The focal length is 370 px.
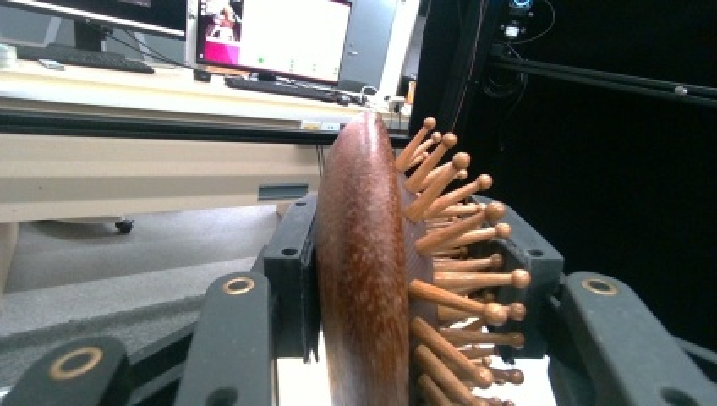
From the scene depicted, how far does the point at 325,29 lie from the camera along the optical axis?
1581mm

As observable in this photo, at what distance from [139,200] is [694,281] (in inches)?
63.78

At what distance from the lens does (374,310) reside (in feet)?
0.224

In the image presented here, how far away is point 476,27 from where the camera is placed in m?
1.181

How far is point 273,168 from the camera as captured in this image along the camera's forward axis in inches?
55.00

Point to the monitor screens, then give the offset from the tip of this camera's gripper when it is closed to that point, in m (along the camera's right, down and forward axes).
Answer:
(273, 38), offset (-0.362, -0.683, 1.384)

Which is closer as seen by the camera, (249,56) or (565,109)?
(565,109)

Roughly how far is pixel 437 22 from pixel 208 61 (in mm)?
874

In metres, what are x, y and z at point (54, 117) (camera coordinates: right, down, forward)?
(-0.614, -0.173, 0.735)

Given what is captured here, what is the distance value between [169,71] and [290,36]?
49.4cm

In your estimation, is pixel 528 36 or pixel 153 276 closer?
pixel 528 36

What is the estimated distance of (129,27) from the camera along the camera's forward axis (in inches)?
50.86

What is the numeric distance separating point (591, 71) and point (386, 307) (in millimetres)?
1215

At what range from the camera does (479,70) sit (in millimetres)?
1265

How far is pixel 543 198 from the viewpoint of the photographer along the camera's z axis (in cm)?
125.8

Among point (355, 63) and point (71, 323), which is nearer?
point (71, 323)

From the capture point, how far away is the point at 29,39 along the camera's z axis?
4.823 ft

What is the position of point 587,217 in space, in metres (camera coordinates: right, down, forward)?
(0.713, 0.045, 1.139)
